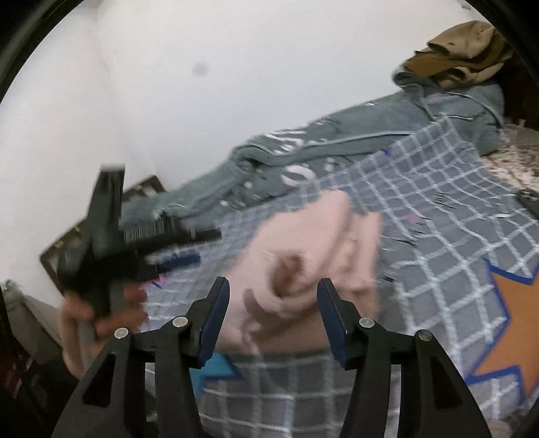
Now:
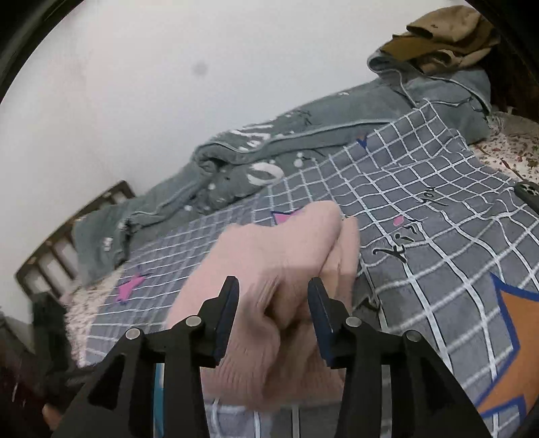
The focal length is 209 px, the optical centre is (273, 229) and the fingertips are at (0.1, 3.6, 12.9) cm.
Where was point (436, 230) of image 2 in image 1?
[443, 227]
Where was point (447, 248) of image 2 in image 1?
[451, 239]
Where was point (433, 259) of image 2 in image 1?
[438, 246]
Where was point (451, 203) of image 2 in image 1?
[458, 206]
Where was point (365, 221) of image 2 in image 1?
[385, 217]
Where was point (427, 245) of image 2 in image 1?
[435, 237]
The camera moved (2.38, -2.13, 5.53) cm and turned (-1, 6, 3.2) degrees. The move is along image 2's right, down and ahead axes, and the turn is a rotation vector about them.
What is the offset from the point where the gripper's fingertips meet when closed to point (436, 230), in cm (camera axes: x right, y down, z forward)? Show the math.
In image 1: (443, 227)
Lens distortion: too large to triangulate
Estimated depth: about 18.0 cm
Right of the camera: about 18.0 cm
Down from the camera: about 0.1 cm
Offset = (right, down, depth) - fingertips = (18.0, 0.1, 18.0) - (0.1, 3.6, 12.9) = (17.9, -3.5, 5.1) cm
Is that point where the fingertips would close? no
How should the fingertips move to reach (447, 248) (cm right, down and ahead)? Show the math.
In image 1: (451, 239)
Lens distortion: too large to triangulate
Estimated depth: about 15.2 cm
Right of the camera: about 17.2 cm
Down from the camera: about 1.8 cm
Offset = (right, down, depth) - fingertips = (17.2, 1.8, 15.2) - (0.1, 3.6, 12.9) = (17.1, -1.8, 2.3) cm
Is that point where the fingertips would close? no
